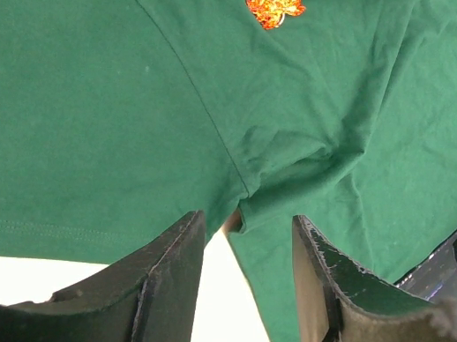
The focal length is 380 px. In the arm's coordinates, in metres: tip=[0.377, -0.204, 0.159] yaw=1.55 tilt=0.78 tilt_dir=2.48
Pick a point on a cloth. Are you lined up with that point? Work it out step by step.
Cloth: pixel (133, 111)
Spot straight below the gripper: (151, 148)
Error right in the picture ≈ -0.011 m
Error up in the picture ≈ 0.027 m
Picture right, in the arm's axes = (cos(yaw), sin(yaw)) = (cos(1.55), sin(1.55)) = (0.021, 1.000)
Picture up, in the arm's axes = (-sin(yaw), cos(yaw)) = (-1.000, 0.021)
Move = error right × picture right + error up × picture up = -0.011 × (0.021, 1.000) + 0.027 × (-1.000, 0.021) = (-0.027, -0.010) m
Goal = tip + move = (0.377, -0.204) + (-0.027, -0.010) = (0.350, -0.214) m
Length of the move = √((-0.027)² + (-0.010)²) = 0.029 m
Lined up (within 0.02 m)? 0.029 ≥ 0.02, so no
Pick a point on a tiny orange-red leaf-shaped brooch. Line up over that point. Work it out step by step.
Tiny orange-red leaf-shaped brooch: pixel (281, 0)
Spot straight below the gripper: (151, 148)
Error right in the picture ≈ 0.099 m
Error up in the picture ≈ 0.105 m
Picture right, in the arm's axes = (cos(yaw), sin(yaw)) = (cos(1.55), sin(1.55)) = (0.021, 1.000)
Picture up, in the arm's axes = (-sin(yaw), cos(yaw)) = (-1.000, 0.021)
Move = error right × picture right + error up × picture up = 0.099 × (0.021, 1.000) + 0.105 × (-1.000, 0.021) = (-0.103, 0.101) m
Goal = tip + move = (0.377, -0.204) + (-0.103, 0.101) = (0.274, -0.103) m
Length of the move = √((-0.103)² + 0.101²) = 0.144 m
Already lined up (within 0.02 m)? 0.144 ≥ 0.02, so no
